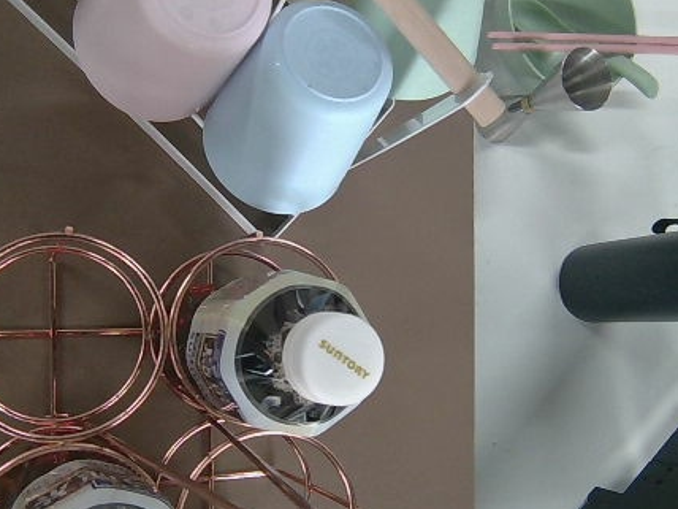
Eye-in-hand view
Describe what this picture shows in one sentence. Pastel cups on a white rack sit near a copper-coloured wire rack holding bottles, with a green bowl-like item, pink sticks and a dark cylinder on a white surface to the right.
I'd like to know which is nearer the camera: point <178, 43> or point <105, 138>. point <178, 43>
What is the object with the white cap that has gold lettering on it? It is a Suntory bottle.
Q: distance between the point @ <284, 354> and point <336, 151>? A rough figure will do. approximately 0.12 meters
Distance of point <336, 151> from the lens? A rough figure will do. approximately 0.33 meters
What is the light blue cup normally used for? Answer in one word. Drinking
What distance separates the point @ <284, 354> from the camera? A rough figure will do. approximately 0.25 meters
